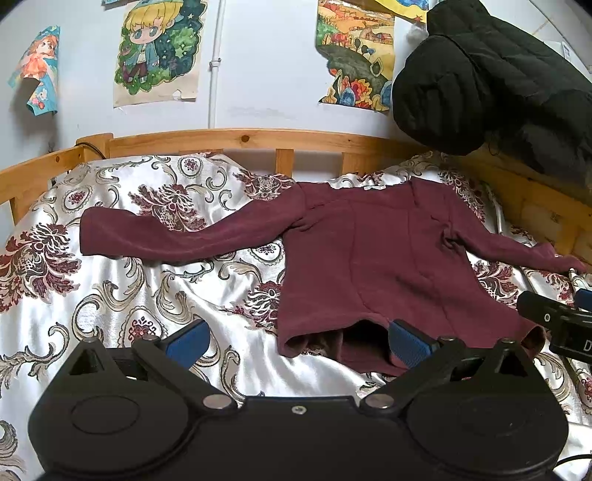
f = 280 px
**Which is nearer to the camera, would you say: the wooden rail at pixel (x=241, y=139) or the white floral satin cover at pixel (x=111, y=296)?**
The white floral satin cover

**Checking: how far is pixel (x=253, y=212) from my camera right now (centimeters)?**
53.6 cm

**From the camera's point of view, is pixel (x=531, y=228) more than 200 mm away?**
Yes

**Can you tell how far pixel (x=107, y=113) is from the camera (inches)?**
22.7 in

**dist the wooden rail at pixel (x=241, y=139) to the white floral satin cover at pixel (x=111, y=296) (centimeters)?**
52.0 cm

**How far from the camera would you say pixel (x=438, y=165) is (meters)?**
0.648 m

